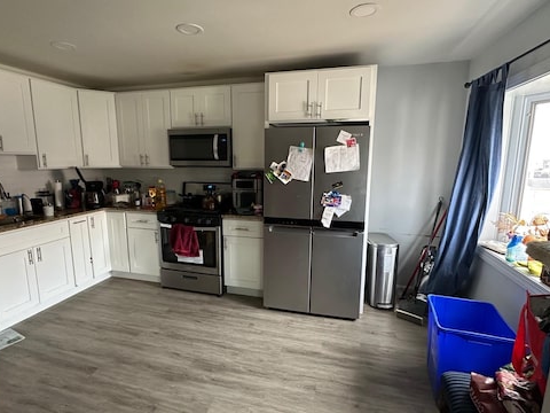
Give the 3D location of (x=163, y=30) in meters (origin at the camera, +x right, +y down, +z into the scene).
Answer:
(-0.85, -1.33, 2.11)

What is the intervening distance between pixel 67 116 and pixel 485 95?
4147 mm

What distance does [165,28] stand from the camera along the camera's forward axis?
2072 mm

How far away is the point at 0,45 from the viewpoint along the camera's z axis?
228 centimetres

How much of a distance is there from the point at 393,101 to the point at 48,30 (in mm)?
3142

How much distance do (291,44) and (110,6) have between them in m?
1.36

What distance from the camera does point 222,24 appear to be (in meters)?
2.04

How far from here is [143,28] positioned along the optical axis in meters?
2.06

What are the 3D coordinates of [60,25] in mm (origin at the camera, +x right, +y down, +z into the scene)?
(-1548, -1297, 1971)

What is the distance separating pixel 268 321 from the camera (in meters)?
2.77

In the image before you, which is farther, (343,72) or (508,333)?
(343,72)

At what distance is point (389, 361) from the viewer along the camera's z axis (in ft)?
7.35

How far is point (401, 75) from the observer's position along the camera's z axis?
3080 millimetres

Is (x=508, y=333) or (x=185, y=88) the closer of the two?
(x=508, y=333)

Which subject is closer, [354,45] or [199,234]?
[354,45]

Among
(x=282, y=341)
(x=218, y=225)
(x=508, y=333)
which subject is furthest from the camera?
(x=218, y=225)

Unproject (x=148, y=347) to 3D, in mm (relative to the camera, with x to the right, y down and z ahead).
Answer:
(-1059, 1165, 2322)

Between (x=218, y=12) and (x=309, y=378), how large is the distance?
2.58 metres

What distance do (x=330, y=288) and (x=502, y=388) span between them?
1.55 metres

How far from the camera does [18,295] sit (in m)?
2.53

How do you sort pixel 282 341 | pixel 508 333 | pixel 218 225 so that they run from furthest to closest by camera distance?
pixel 218 225 → pixel 282 341 → pixel 508 333

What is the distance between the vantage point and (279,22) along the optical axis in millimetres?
2021

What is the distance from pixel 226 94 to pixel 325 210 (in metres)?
1.73
